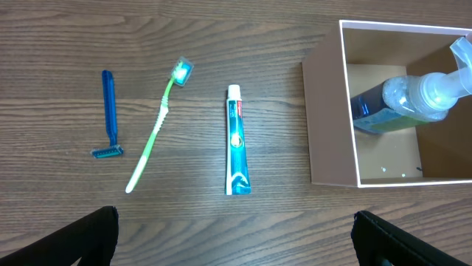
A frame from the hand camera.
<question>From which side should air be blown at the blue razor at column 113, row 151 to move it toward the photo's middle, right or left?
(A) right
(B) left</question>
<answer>B</answer>
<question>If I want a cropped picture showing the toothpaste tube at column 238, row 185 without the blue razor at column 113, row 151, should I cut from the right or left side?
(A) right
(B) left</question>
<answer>B</answer>
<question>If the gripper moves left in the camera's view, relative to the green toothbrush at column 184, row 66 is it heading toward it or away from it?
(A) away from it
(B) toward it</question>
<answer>B</answer>
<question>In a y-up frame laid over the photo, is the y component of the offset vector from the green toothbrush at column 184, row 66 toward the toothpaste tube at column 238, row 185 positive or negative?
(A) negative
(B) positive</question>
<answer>A</answer>
